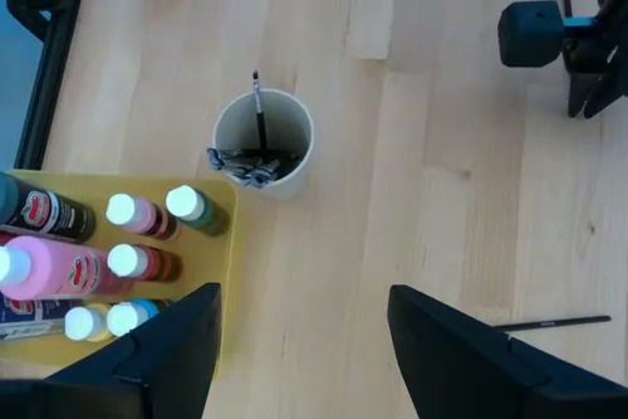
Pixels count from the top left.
**Question:** After flipping this image so top swaps with bottom, is the yellow tray at (209, 257) on the left or right?
**Answer:** left

**Question:** If a hook dragged the yellow tray at (209, 257) horizontally until it lined up with the picture's centre, would it move right or left?
**Answer:** right

**Question:** From the middle of the image, which direction, left or right, should a sideways sweep go so that it reaches the border having never met the capped paint bottles at (38, 257)?
**Answer:** right

